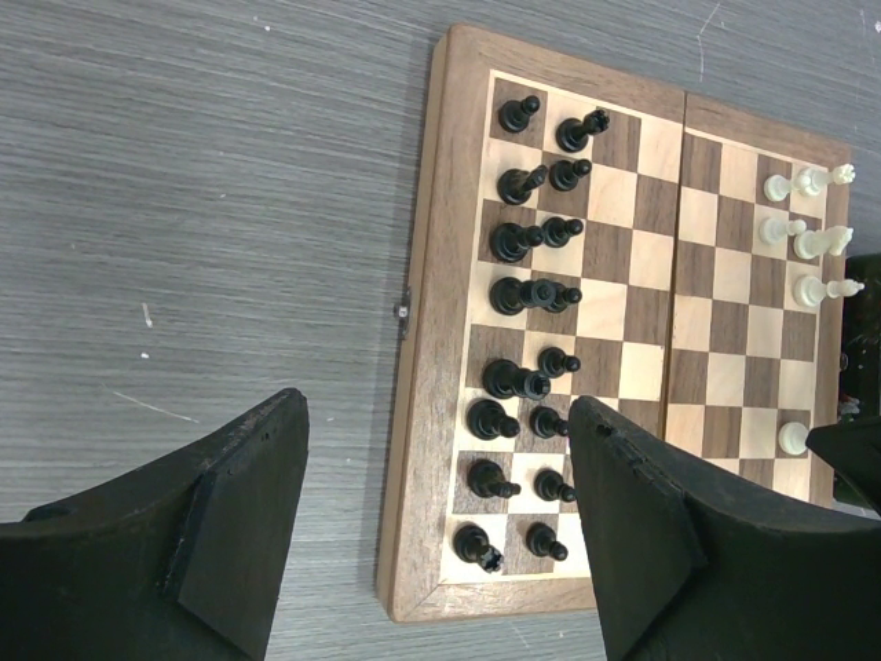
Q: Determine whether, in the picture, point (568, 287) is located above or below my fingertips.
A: above
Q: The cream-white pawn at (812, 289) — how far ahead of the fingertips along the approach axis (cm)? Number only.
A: 17.3
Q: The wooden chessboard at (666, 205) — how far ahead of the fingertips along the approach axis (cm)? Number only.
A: 18.5
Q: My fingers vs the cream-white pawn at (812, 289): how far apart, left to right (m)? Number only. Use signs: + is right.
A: 0.229
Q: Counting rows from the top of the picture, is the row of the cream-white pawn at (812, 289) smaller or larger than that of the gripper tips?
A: smaller
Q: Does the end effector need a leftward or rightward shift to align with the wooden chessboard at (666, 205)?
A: right
